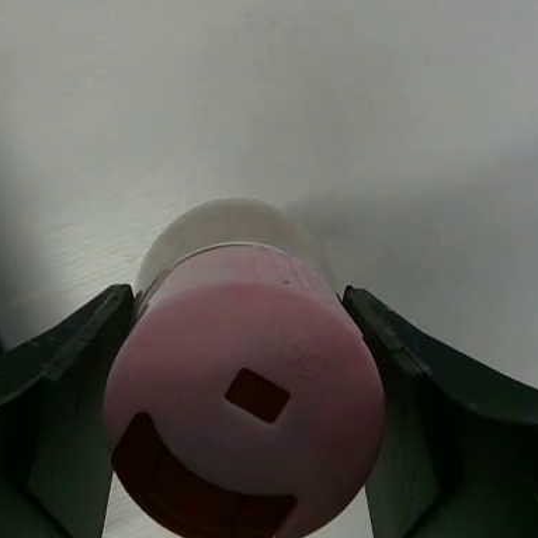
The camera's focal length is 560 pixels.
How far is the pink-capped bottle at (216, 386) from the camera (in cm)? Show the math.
True size ≈ 4.4 cm
Endpoints: (108, 437), (353, 324)
Size in pixels = √((353 - 108)² + (437 - 324)²) = 270 px
Distance = focal length · true size / size in pixels = 560 · 4.4 / 270 = 9.1 cm
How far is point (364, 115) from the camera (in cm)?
28.6
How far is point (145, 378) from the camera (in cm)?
8.8
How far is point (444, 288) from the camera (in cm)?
27.9
